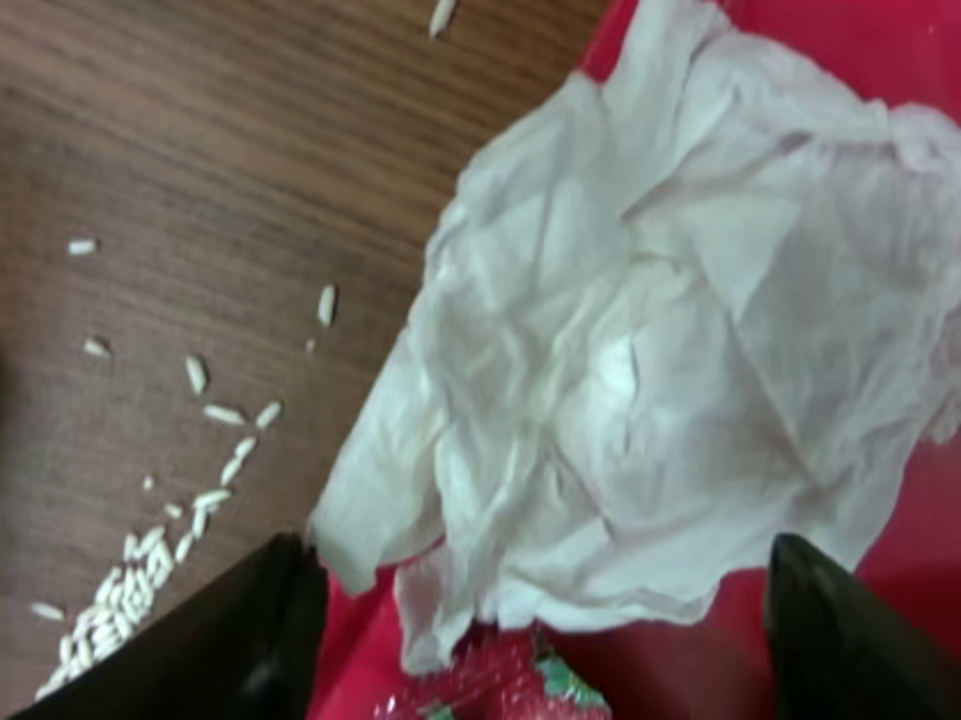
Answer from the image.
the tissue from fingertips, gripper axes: 2.2 cm right / 2.1 cm up / 2.1 cm forward
